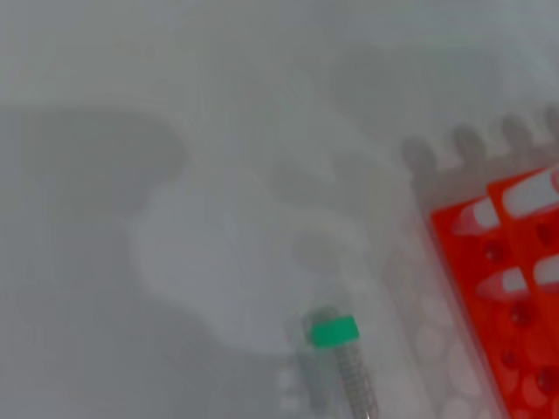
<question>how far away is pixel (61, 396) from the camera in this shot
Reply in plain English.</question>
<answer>Depth: 212mm.</answer>
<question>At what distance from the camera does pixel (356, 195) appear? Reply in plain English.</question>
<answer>The depth is 275mm.</answer>
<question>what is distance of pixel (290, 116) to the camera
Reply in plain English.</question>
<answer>Estimated at 276mm.</answer>
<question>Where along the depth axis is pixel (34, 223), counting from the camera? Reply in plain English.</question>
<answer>It's 227mm away.</answer>
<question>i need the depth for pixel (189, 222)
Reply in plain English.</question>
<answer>Approximately 246mm.</answer>
